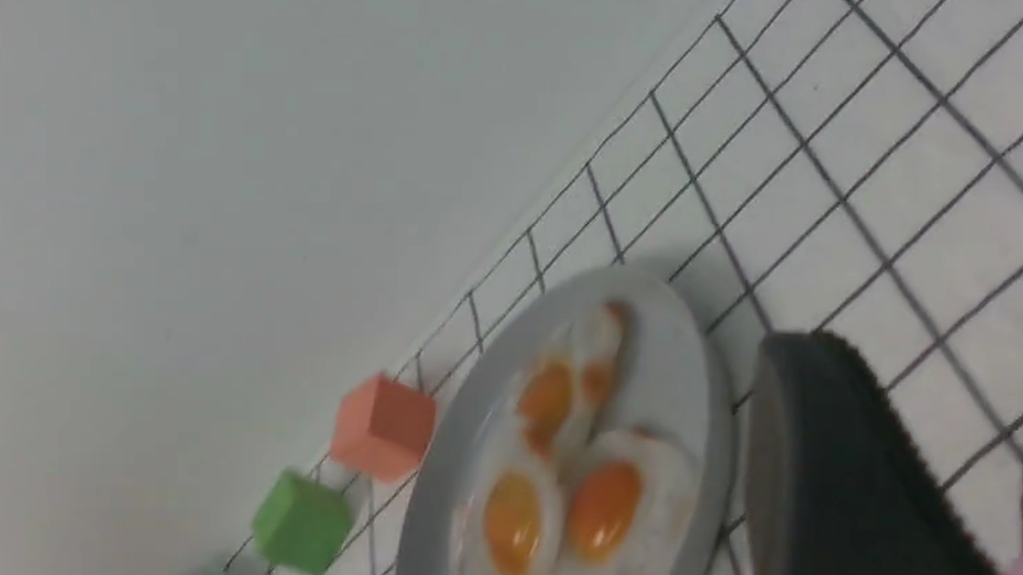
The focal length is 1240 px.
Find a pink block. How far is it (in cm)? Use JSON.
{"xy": [384, 422], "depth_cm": 58.7}
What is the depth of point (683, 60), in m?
0.575
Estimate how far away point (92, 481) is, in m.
0.708
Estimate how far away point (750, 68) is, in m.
0.523
